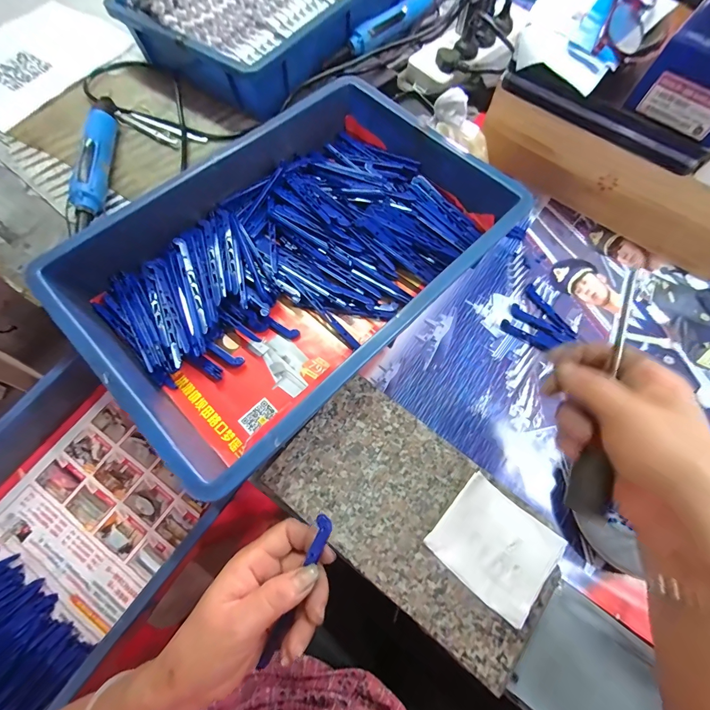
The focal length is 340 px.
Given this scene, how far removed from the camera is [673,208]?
0.39 meters

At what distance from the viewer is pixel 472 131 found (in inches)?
16.63

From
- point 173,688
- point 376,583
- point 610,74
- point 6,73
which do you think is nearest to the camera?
point 173,688

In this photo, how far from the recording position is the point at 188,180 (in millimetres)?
367

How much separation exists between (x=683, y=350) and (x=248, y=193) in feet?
1.76

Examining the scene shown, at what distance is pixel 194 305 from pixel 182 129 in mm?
304

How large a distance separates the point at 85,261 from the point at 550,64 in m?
0.49

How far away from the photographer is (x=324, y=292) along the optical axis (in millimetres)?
382

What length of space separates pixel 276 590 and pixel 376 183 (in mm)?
425

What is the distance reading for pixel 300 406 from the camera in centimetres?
27.4

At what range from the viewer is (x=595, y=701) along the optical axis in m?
0.25

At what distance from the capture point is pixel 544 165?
1.484 ft

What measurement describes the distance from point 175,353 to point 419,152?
0.37 metres

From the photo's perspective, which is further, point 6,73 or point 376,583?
point 6,73

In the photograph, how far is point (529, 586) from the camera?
271 millimetres

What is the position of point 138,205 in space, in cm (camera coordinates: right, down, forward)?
(-22.1, -15.2, 34.8)

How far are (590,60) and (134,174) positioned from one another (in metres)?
0.55

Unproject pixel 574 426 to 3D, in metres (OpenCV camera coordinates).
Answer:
(0.146, 0.047, 0.227)

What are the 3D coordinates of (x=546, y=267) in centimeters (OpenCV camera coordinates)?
(23.6, -10.7, 42.2)

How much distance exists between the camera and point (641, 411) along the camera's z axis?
192 millimetres

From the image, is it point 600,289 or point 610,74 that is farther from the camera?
point 600,289

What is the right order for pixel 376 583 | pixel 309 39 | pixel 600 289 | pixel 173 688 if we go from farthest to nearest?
pixel 309 39 → pixel 600 289 → pixel 376 583 → pixel 173 688

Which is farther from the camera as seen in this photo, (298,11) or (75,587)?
(298,11)
